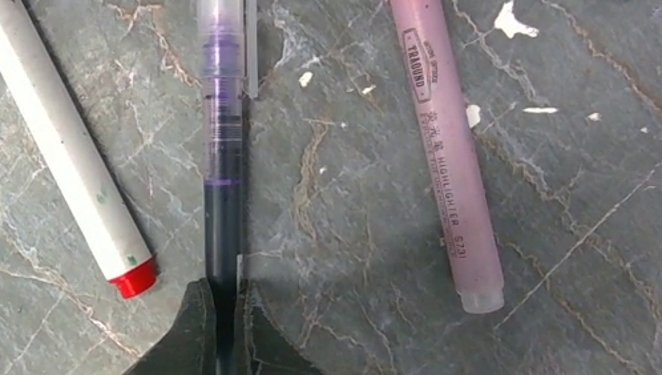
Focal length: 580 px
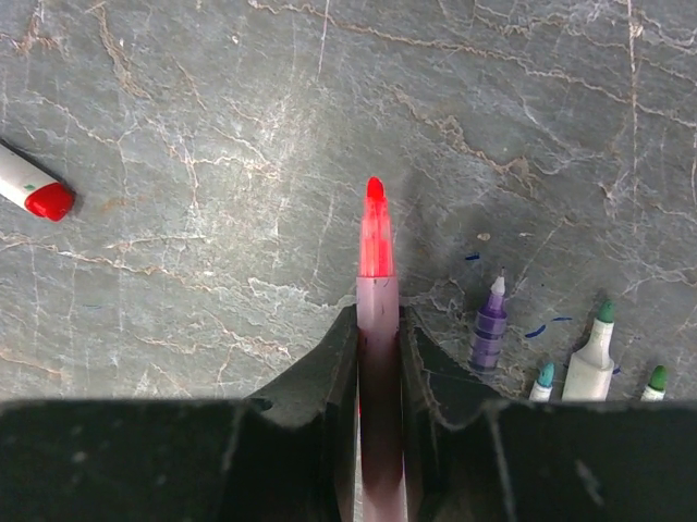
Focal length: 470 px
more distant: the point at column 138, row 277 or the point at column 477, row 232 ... The point at column 138, row 277.
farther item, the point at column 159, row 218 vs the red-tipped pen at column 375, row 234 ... The point at column 159, row 218.
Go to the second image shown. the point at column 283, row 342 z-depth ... 16 cm.
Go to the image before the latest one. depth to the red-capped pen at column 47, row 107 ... 13 cm.
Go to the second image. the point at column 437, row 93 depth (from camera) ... 13 cm.
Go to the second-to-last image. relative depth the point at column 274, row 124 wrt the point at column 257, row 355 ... 6 cm.
